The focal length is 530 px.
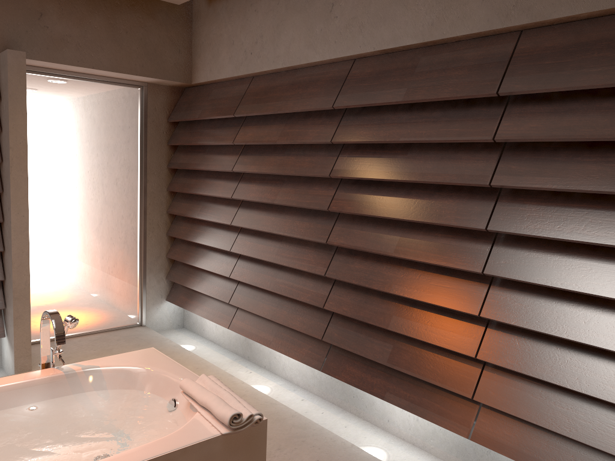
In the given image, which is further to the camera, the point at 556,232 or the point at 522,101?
the point at 522,101

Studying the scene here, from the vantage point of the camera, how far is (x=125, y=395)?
2181mm

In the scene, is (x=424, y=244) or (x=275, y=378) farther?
(x=275, y=378)

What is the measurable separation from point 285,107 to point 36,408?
209 centimetres

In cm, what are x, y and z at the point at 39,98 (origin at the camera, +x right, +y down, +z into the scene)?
(-190, -94, 378)

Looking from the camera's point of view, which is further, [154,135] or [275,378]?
[154,135]

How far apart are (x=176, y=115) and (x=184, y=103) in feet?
0.39

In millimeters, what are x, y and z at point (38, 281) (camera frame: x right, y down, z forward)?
(-1974, 377, 3912)

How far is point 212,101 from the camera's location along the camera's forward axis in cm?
400

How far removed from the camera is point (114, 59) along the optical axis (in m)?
3.81

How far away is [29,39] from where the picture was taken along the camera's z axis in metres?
3.44

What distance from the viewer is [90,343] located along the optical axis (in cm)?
401

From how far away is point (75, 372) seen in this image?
2.20 m

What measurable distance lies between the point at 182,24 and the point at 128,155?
110cm

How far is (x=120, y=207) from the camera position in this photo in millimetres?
4254

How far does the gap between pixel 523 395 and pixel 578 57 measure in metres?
1.37

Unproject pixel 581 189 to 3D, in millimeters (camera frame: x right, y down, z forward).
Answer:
(1014, -150, 1975)

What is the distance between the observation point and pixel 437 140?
2438mm

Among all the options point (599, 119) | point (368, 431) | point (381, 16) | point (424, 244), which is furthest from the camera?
point (368, 431)

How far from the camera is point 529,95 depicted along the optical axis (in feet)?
7.26

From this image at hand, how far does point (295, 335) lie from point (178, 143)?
1897mm

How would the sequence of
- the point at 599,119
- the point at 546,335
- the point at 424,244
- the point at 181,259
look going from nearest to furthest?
the point at 599,119, the point at 546,335, the point at 424,244, the point at 181,259

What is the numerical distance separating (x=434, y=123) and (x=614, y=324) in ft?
3.72
